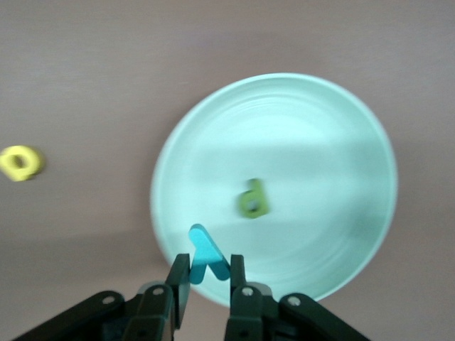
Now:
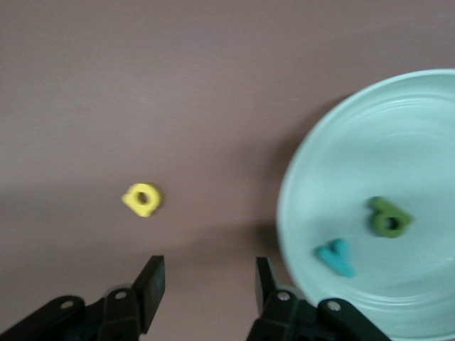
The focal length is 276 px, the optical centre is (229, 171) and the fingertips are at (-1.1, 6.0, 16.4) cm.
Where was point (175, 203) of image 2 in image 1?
[56, 169]
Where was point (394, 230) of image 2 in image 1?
[255, 212]
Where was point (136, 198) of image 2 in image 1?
[11, 161]
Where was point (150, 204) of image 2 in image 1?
[27, 168]
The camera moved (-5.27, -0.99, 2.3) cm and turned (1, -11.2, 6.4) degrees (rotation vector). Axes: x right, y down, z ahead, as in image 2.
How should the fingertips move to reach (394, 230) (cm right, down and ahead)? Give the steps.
Match in image 1: (255, 212)
Lens distortion: small
Without the rotation = (255, 212) rotated by (-1, 11.2, -6.4) degrees = (316, 212)
Parallax in x = 316 - 394 = -78 px
Pixels from centre = 316 - 229 = 87 px
Depth = (focal length * move right - pixels from centre * move ahead) / parallax = (276 * (-5.27) - 87 * 2.3) / (-78) = (-1454.52 - 200.1) / (-78) = -1654.62 / (-78) = 21.2 cm
Right of the camera = (x - centre x) * depth / focal length = (394 - 229) * 21.2 / 276 = 12.7 cm
Down from the camera = (y - centre y) * depth / focal length = (230 - 171) * 21.2 / 276 = 4.5 cm
Offset = (right, down, depth) - fingertips = (12.7, 4.5, 21.2) - (-1.1, 6.0, 16.4) = (13.8, -1.5, 4.8) cm
Between the fingers? no
